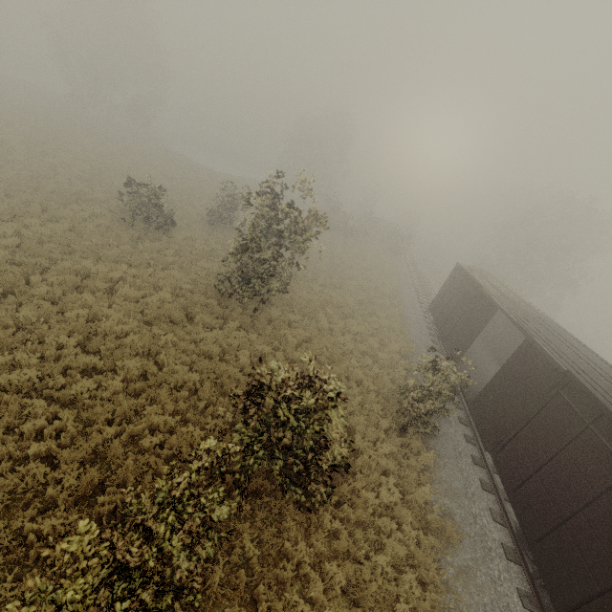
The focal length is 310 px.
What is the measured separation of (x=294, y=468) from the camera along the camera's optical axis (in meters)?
7.16

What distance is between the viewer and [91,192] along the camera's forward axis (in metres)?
20.2

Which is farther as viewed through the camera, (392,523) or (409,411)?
(409,411)

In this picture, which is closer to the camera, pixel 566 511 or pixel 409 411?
pixel 566 511

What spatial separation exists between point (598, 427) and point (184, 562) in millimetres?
9040

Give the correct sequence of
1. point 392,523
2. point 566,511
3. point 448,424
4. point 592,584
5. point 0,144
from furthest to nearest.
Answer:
1. point 0,144
2. point 448,424
3. point 392,523
4. point 566,511
5. point 592,584

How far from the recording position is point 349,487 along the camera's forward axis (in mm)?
8562

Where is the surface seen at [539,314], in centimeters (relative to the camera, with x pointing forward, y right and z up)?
(1330, 1017, -35)

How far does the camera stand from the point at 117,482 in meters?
6.85

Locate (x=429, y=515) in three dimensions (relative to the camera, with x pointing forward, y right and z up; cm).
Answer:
(912, 369, -625)

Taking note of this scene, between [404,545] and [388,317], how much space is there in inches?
585

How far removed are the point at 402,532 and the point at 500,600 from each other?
8.07 feet

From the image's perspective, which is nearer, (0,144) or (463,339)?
(463,339)

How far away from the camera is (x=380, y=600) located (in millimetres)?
6395

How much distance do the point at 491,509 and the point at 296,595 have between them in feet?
22.8

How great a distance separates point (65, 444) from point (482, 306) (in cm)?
1628

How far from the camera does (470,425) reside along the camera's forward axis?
12977mm

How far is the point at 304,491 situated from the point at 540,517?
5.87m

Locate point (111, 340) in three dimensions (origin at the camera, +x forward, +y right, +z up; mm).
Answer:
(10320, -6563, -1177)

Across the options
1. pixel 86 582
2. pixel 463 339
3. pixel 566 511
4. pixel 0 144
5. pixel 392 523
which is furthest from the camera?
pixel 0 144

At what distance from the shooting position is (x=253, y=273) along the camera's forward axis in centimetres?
1405
